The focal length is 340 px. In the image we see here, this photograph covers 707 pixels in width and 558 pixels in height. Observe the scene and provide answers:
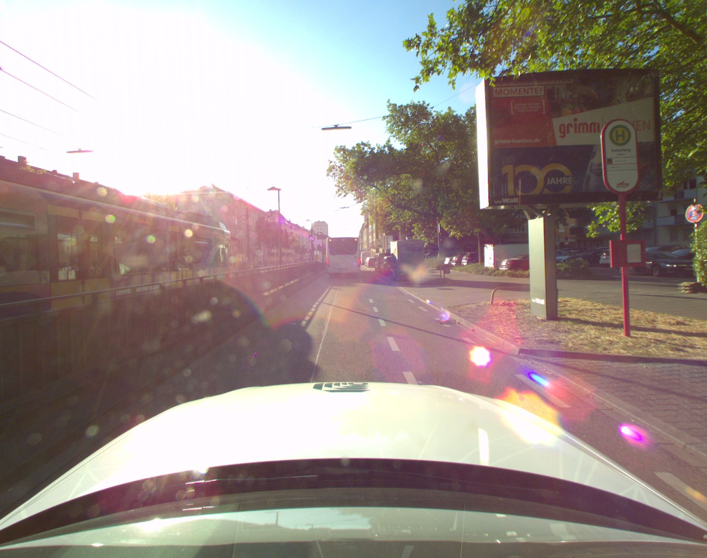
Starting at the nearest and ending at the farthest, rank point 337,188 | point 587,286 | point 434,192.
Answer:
point 587,286, point 434,192, point 337,188

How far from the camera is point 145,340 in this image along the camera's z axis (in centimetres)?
470

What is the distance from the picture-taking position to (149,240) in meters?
9.07

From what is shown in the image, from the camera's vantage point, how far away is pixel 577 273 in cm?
1868

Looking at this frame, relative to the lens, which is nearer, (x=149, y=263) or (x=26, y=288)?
(x=26, y=288)

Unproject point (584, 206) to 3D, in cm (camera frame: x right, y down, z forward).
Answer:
(541, -171, 810)

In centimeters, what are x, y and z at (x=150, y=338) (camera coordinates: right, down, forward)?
(-300, 86, 487)

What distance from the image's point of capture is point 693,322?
6.74 m

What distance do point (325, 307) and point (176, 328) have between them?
5105 mm

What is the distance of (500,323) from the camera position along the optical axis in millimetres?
7386

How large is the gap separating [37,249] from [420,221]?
3353 cm

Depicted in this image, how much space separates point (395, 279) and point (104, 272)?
16.1 metres

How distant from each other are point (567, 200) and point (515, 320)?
9.03ft

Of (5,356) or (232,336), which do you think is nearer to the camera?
(5,356)

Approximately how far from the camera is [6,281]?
17.0ft

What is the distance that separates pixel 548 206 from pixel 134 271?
10.3m

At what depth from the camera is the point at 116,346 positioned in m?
4.09

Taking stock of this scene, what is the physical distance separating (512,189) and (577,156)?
5.15 ft

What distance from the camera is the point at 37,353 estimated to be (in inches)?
119

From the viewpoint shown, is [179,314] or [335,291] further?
[335,291]

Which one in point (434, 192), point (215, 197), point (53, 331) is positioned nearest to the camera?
point (53, 331)

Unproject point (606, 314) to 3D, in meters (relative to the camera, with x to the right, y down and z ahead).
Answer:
(5.65, 0.75, 7.93)

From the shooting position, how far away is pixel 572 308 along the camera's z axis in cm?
873
